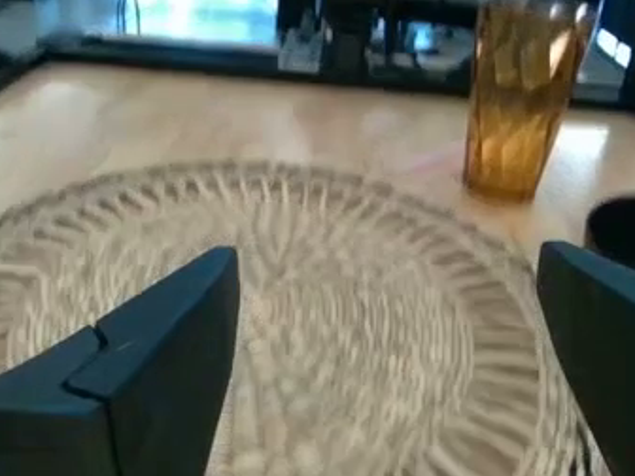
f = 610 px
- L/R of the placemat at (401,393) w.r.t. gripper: Right
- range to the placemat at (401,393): 11.8in
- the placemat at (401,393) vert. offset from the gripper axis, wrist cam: 6.1in down
